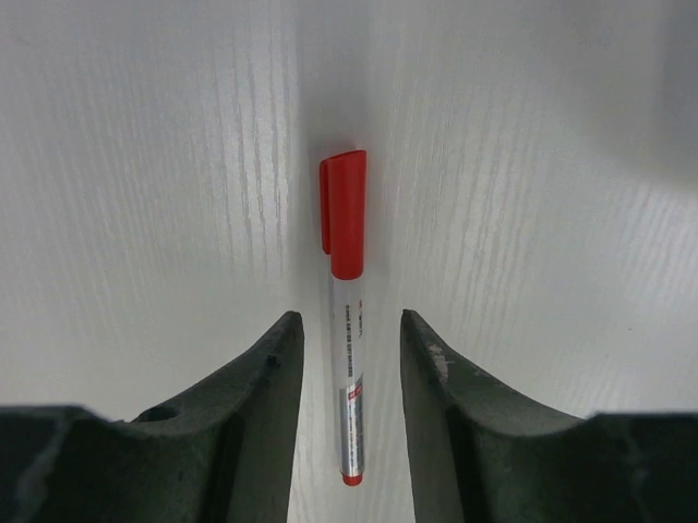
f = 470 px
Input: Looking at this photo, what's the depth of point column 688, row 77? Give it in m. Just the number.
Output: 0.136
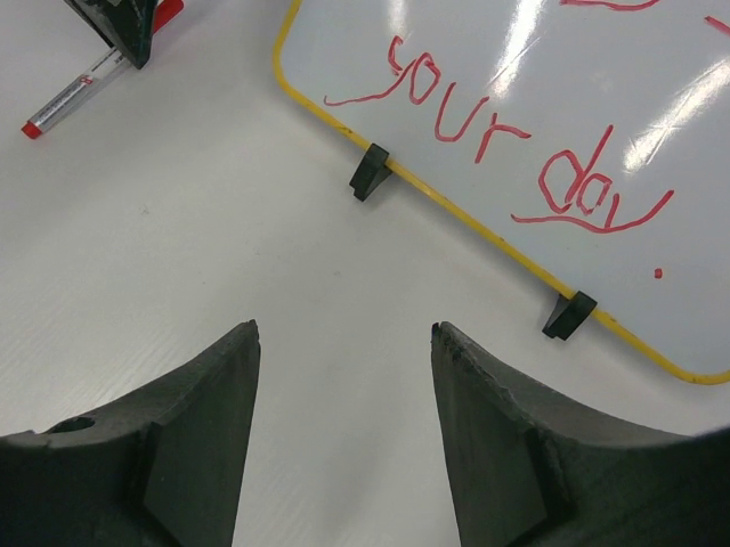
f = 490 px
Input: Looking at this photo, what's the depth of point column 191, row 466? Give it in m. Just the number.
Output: 0.084
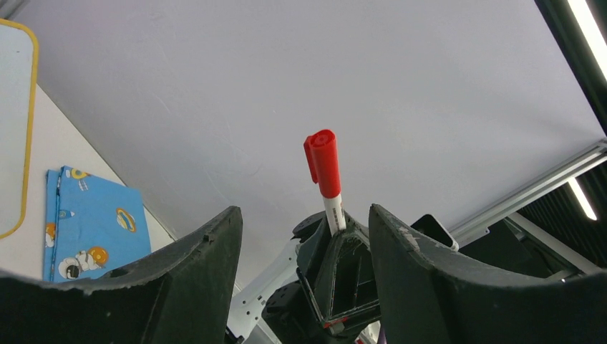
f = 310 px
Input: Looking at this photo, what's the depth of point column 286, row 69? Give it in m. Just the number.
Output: 0.680
